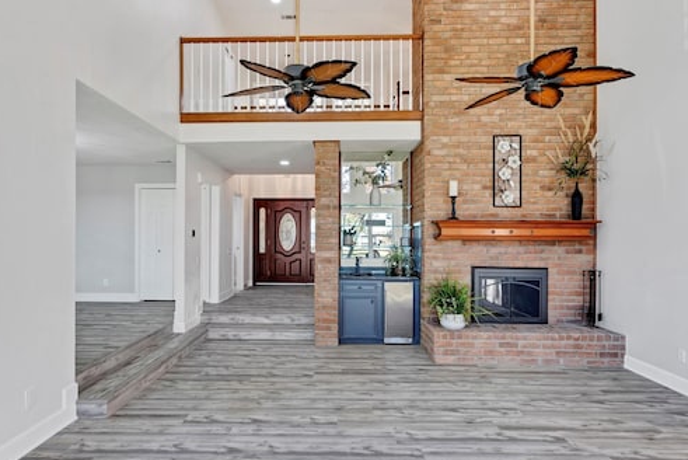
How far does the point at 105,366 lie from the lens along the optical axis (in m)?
3.81

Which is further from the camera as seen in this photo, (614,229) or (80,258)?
(80,258)

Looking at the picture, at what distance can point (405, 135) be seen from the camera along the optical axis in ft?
17.7

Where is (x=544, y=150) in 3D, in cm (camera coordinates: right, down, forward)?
(234, -93, 528)

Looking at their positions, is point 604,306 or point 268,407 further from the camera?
point 604,306

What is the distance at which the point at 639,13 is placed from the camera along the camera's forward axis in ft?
14.9

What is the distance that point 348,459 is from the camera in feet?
8.93

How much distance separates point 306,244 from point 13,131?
8.08 meters

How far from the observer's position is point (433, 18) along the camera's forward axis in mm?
5262

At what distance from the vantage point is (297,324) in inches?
236

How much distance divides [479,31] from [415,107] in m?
1.11

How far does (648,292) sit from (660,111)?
5.63 ft

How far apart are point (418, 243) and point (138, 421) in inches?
148

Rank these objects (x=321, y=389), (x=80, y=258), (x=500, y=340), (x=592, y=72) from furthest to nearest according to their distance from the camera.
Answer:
1. (x=80, y=258)
2. (x=500, y=340)
3. (x=321, y=389)
4. (x=592, y=72)

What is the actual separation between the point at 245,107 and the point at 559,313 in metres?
5.79

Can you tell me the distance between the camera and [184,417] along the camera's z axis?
3265 millimetres

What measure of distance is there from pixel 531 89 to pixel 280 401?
3.20m

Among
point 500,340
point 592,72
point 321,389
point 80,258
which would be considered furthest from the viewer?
point 80,258

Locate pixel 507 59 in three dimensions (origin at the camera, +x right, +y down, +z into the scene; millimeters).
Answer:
(1919, -2006, 5279)

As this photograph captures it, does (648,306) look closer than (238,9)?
Yes

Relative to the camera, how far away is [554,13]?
527 centimetres

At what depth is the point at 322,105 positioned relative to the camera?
6187 millimetres

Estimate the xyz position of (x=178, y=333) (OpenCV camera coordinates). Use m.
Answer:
(-2.04, 1.27, 5.25)
